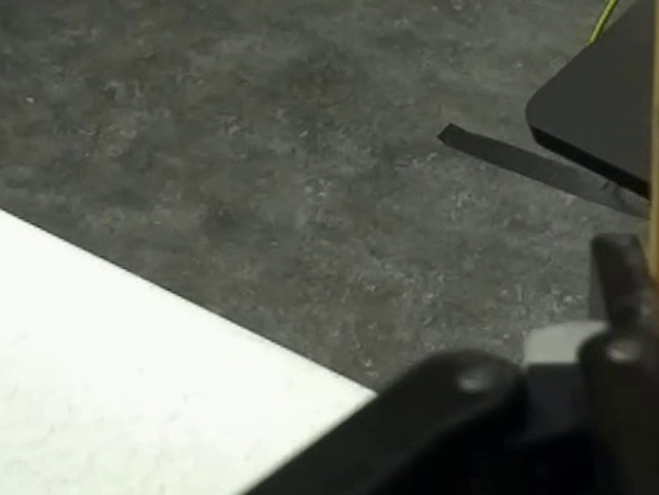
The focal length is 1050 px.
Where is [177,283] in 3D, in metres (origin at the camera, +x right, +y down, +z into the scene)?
(-0.272, 0.064, 1.999)

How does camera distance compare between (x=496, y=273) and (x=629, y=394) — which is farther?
(x=496, y=273)

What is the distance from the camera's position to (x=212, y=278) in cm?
196.7

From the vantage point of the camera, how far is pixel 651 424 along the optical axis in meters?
0.103

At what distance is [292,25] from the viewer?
2.414 metres

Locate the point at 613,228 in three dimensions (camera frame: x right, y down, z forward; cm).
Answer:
(44.7, -2.9, 161.1)

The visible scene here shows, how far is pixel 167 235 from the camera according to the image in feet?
6.906

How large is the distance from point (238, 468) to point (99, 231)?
6.045 feet

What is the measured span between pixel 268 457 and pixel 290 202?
5.245 ft

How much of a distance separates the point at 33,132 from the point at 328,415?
7.470ft

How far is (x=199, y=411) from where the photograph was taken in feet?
1.459

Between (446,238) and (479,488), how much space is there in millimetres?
1655

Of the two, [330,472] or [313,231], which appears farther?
[313,231]

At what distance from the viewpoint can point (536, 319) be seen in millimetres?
1564

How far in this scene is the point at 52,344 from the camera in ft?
1.678

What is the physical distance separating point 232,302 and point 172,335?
4.665 ft

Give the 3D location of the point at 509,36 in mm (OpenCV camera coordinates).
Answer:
(359, -422, 2049)

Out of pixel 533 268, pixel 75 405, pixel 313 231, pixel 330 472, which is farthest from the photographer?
pixel 313 231

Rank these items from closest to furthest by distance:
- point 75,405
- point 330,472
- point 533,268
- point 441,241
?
point 330,472 → point 75,405 → point 533,268 → point 441,241

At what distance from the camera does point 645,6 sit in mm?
550

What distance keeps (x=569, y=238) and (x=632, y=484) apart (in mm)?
1585

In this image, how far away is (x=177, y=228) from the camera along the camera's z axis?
2105 millimetres

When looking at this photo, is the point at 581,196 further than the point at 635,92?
Yes
